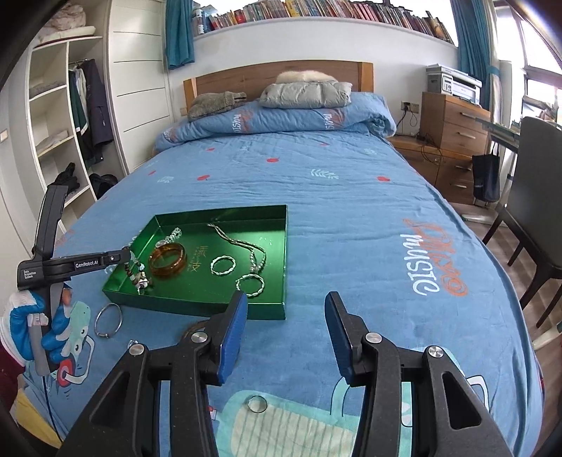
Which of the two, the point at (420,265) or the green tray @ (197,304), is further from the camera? point at (420,265)
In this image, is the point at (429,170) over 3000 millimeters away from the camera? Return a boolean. false
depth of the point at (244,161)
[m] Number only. 0.763
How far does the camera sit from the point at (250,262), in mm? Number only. 334
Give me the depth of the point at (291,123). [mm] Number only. 1128
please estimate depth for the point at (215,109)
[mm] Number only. 1154
